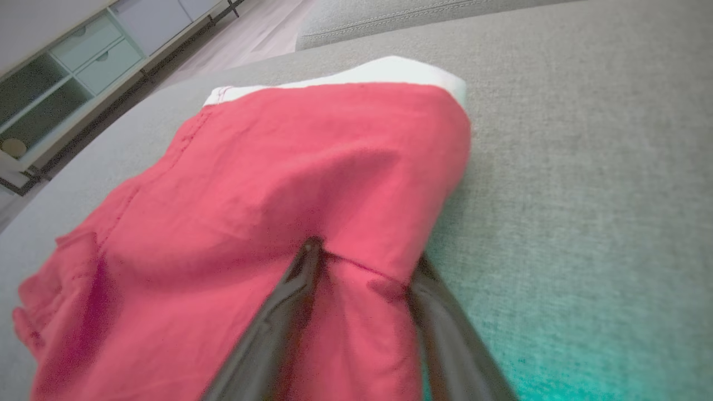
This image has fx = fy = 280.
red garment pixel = <279, 166>
